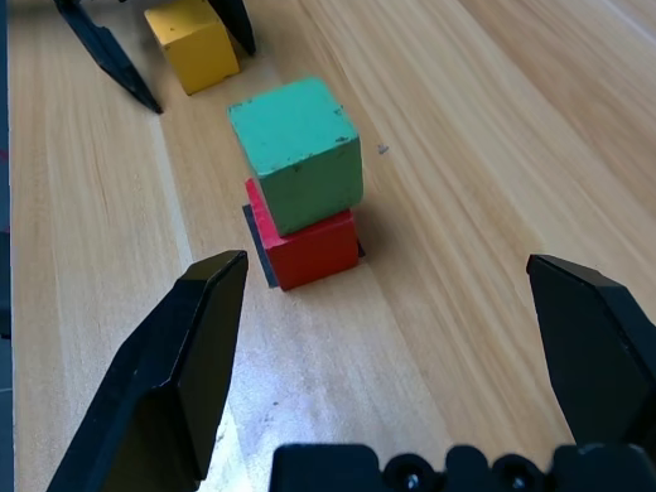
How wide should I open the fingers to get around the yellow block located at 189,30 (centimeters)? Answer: 3.7 cm
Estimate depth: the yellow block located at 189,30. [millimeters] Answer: 290 mm
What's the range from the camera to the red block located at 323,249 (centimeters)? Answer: 22.1 cm
